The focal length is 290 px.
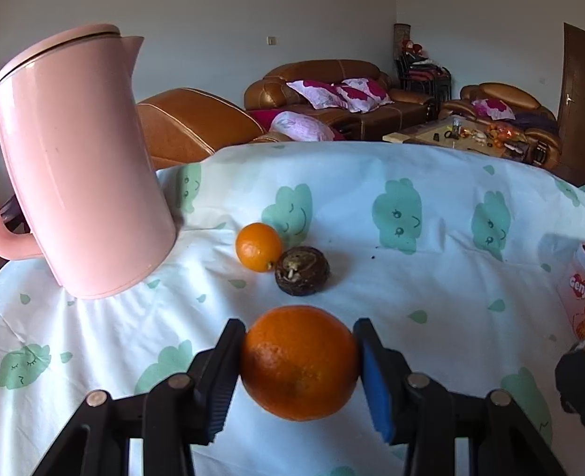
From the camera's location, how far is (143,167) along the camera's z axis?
8.63 inches

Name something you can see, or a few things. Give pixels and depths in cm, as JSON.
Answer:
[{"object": "pink kettle", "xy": [76, 167], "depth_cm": 15.9}, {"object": "dark wrinkled fruit", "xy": [302, 271], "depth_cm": 19.0}, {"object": "tablecloth", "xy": [424, 271], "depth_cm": 20.5}]

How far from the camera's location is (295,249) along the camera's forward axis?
206 mm

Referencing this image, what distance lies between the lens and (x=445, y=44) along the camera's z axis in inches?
118.34

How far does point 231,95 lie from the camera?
225.6 cm

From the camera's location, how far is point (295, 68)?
7.697 ft

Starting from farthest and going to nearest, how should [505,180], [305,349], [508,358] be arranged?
[505,180], [508,358], [305,349]

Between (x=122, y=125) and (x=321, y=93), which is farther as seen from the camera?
(x=321, y=93)

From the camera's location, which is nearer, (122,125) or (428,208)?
(122,125)

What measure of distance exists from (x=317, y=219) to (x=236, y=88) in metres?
2.451

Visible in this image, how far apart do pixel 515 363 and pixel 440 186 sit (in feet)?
0.515

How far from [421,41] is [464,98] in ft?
3.903

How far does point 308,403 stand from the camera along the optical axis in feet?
0.275

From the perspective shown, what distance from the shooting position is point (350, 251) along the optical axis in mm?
231

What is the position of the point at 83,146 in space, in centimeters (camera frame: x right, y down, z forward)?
(-14.9, -6.7, 15.7)

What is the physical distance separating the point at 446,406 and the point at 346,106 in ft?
8.088

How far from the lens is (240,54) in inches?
83.64

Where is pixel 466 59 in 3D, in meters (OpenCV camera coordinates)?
(2.421, -2.568, 2.911)
